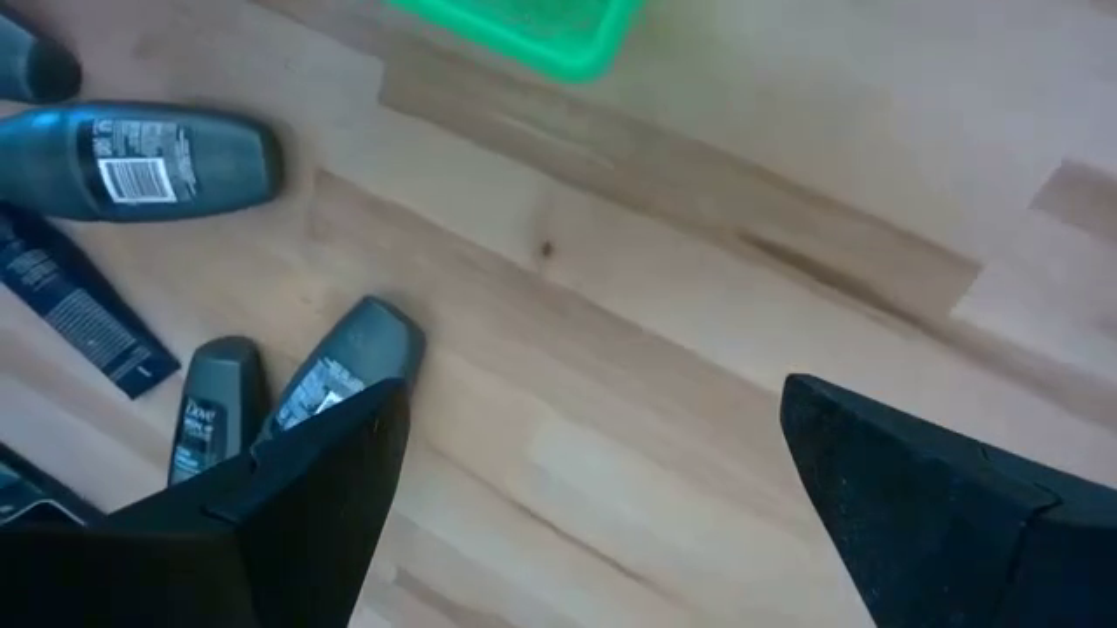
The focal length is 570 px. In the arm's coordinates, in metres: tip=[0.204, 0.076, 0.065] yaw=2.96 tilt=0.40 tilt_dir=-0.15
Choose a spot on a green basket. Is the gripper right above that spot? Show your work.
Green basket: pixel (555, 34)
Where the gripper would land: (689, 291)
Offset right in the image ≈ -0.026 m
Offset up in the image ≈ 0.068 m
Image right, in the arm's axes = (cos(yaw), sin(yaw)) = (cos(2.96), sin(2.96)) = (-0.984, 0.181)
Image up, in the arm's axes = (-sin(yaw), cos(yaw)) = (-0.181, -0.984)
Move = offset right × image right + offset up × image up = -0.026 × (-0.984, 0.181) + 0.068 × (-0.181, -0.984) = (0.013, -0.072) m
New position = tip + move = (0.204, 0.076) + (0.013, -0.072) = (0.217, 0.004) m
Distance to move = √(0.013² + (-0.072)²) = 0.073 m
Lined up (within 0.02 m)? 0.073 ≥ 0.02, so no
